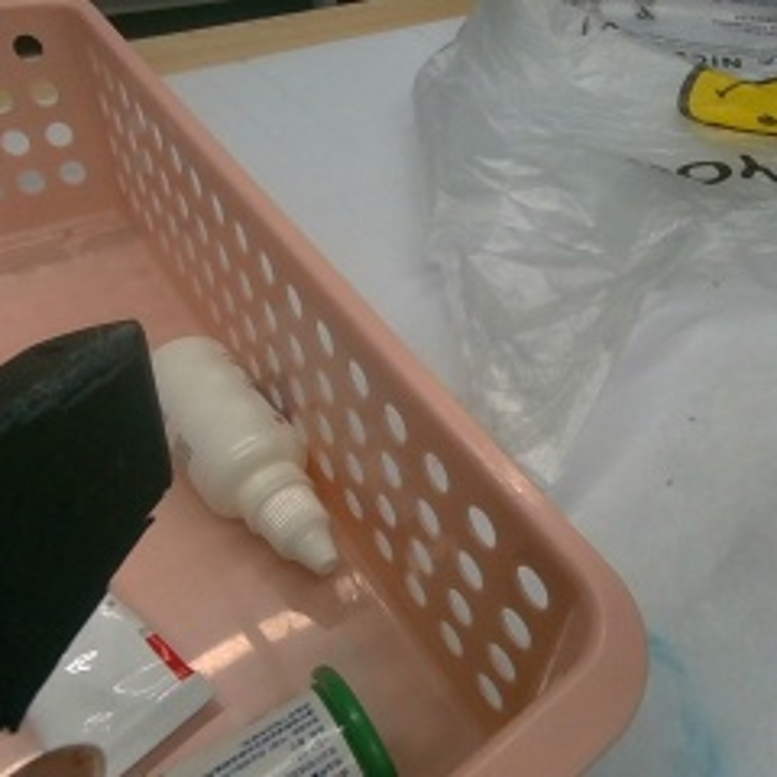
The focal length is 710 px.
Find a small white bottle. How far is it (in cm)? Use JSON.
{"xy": [237, 445], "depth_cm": 18.6}
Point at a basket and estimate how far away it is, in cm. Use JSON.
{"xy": [43, 212], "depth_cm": 27.4}
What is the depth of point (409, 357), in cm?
14.2
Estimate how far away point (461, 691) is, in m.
0.172
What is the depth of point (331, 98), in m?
0.385
